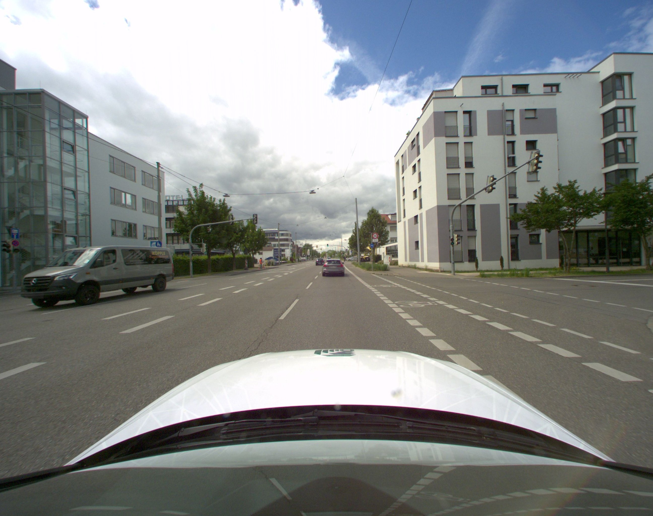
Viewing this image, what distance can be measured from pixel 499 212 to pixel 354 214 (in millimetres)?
21788

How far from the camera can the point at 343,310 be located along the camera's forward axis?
706cm

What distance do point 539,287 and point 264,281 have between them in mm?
14630

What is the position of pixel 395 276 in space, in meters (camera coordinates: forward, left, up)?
(19.33, -5.11, -1.53)

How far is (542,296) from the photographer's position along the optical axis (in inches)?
338

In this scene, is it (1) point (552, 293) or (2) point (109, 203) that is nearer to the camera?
(1) point (552, 293)

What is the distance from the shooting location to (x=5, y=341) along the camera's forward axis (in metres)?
4.79

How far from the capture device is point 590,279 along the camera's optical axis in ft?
43.6

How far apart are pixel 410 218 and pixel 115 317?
28277 millimetres

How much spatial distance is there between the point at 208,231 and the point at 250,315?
1003 inches

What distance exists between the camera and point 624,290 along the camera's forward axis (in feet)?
30.9

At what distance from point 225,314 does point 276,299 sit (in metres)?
2.38

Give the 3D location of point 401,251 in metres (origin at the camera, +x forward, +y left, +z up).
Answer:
(33.77, -9.68, 0.73)

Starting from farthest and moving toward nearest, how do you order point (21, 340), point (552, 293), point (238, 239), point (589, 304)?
point (238, 239), point (552, 293), point (589, 304), point (21, 340)

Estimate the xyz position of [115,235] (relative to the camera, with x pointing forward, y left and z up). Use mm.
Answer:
(28390, 25114, 2401)

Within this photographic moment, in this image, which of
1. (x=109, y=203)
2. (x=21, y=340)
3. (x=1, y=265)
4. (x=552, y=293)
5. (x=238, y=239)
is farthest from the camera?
(x=238, y=239)

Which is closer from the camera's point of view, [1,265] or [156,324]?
[156,324]

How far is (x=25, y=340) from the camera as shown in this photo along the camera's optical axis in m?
4.86

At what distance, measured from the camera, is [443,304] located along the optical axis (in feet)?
24.8

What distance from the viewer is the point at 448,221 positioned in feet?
72.8

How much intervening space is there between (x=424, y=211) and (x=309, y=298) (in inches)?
795

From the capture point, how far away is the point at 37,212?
17988 millimetres

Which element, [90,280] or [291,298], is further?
[90,280]
